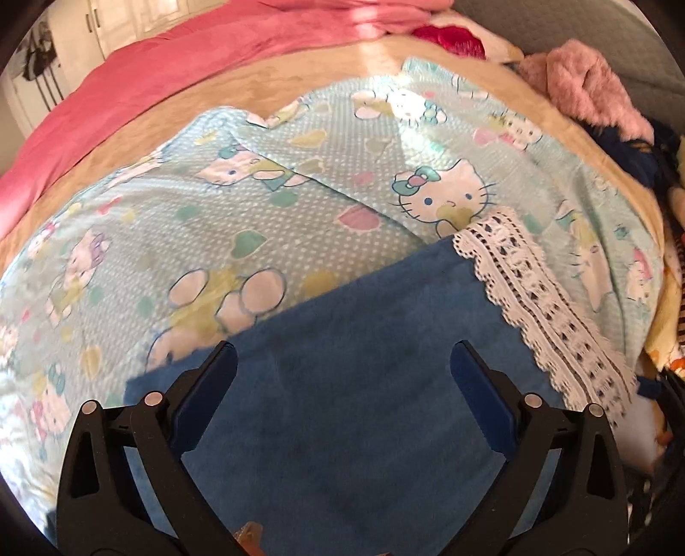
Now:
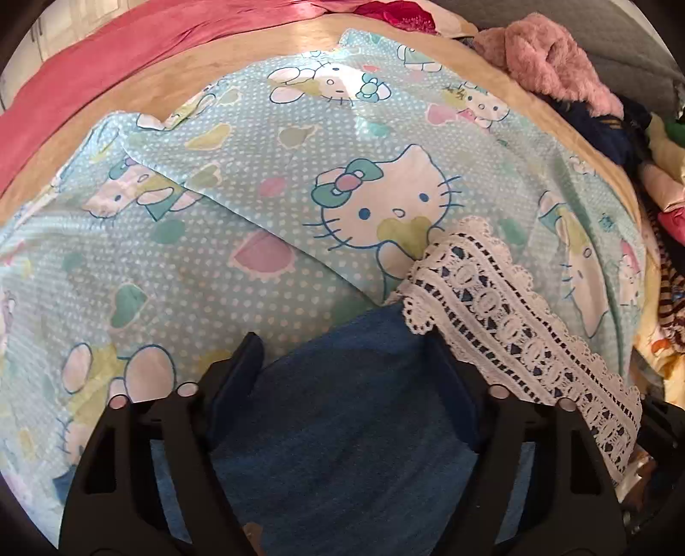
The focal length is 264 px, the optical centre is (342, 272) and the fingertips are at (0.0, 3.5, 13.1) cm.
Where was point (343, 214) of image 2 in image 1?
[413, 200]
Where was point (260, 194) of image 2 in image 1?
[355, 182]
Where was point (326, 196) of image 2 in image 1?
[402, 188]
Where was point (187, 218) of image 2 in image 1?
[299, 192]
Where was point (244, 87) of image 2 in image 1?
[332, 102]
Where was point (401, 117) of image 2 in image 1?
[454, 138]
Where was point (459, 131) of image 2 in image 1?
[498, 151]
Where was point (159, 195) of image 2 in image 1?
[273, 174]
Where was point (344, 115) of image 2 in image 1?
[412, 133]
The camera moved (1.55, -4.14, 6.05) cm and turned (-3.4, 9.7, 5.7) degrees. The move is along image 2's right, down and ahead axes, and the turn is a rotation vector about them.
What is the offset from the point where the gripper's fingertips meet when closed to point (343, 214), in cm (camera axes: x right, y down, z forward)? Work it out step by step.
In image 1: (413, 200)
Lens distortion: too large to triangulate
Depth by eye ≈ 14.2 cm
Right of the camera = (x − centre x) × depth ÷ focal length = (343 − 342) × 14.2 ÷ 264 = 0.1 cm
Down from the camera = (y − centre y) × depth ÷ focal length = (214 − 272) × 14.2 ÷ 264 = -3.1 cm
Offset = (right, down, depth) − fingertips = (0.1, -3.1, 14.2) − (0.0, 3.5, 13.1) = (0.1, -6.6, 1.1) cm
If I closed now, would that point be between the fingertips? no
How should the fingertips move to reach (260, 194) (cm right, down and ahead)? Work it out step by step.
In image 1: (355, 182)
Lens distortion: too large to triangulate
Depth by eye ≈ 14.5 cm
Right of the camera ≈ -4.8 cm
Down from the camera ≈ -4.6 cm
Offset = (right, down, depth) − fingertips = (-4.8, -4.6, 14.5) − (0.0, 3.5, 13.1) = (-4.8, -8.1, 1.4) cm
If I closed now, would that point be between the fingertips? no
